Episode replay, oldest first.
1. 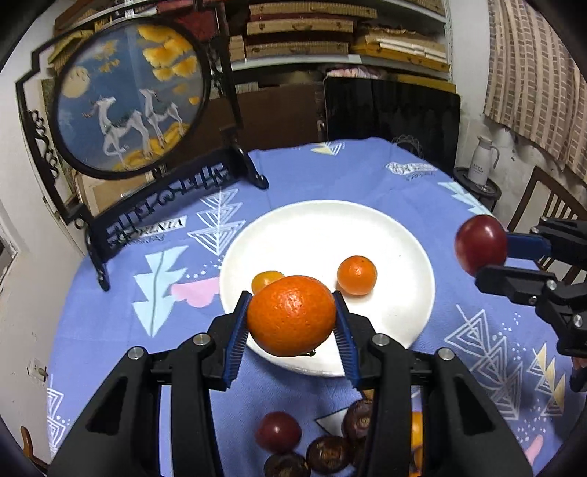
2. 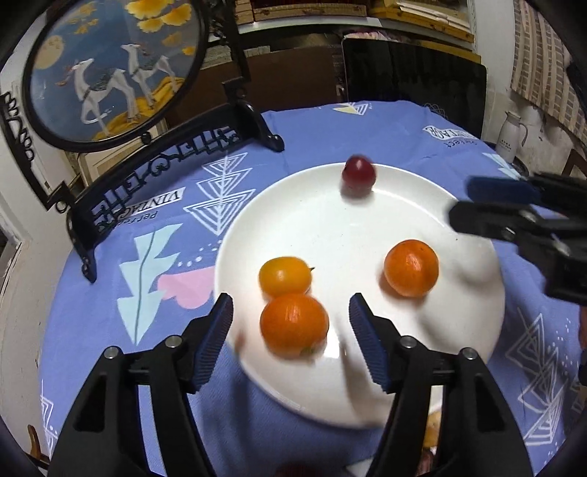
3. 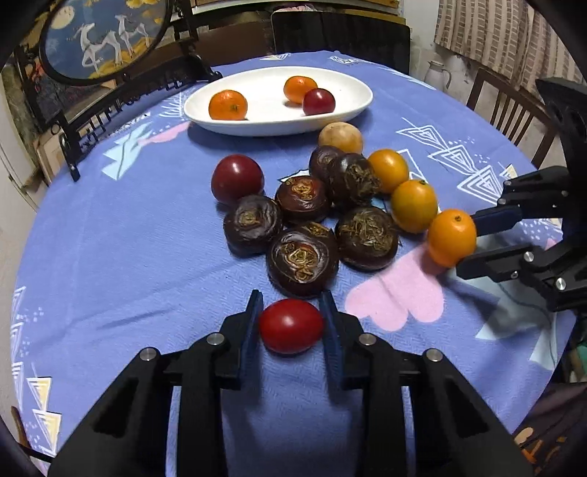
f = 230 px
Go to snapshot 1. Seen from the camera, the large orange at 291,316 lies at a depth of 0.089 m.
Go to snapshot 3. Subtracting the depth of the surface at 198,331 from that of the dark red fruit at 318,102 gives 0.090 m.
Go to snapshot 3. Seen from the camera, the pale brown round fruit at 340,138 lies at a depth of 0.183 m.
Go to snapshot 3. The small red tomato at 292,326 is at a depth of 0.096 m.
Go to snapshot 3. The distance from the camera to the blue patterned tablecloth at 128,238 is 0.163 m.
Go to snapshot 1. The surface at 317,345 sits 0.094 m from the camera.
